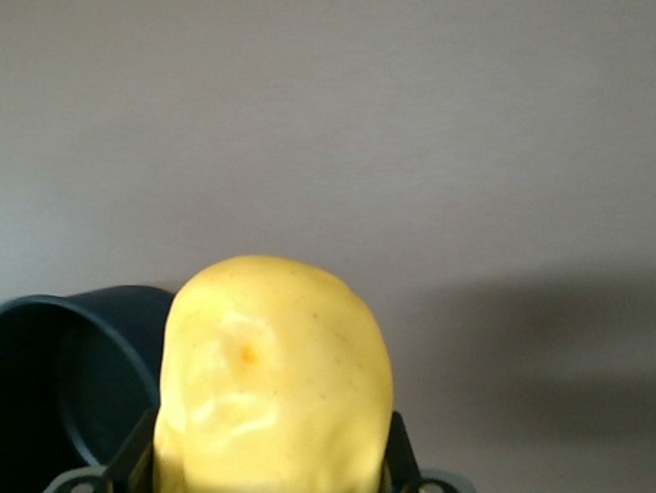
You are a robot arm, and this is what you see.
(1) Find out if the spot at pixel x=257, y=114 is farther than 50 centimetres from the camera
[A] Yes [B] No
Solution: [B] No
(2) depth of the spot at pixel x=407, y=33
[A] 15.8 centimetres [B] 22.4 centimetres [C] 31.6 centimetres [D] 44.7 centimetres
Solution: [C] 31.6 centimetres
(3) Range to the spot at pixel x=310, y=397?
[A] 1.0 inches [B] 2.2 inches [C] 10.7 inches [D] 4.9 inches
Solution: [D] 4.9 inches
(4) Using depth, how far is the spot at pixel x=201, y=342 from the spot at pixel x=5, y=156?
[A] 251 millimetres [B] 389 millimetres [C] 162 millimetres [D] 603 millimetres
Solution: [B] 389 millimetres
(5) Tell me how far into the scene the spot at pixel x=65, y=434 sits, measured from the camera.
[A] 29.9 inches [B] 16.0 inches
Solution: [B] 16.0 inches
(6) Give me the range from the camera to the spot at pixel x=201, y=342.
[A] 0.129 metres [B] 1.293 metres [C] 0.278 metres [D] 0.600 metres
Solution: [A] 0.129 metres
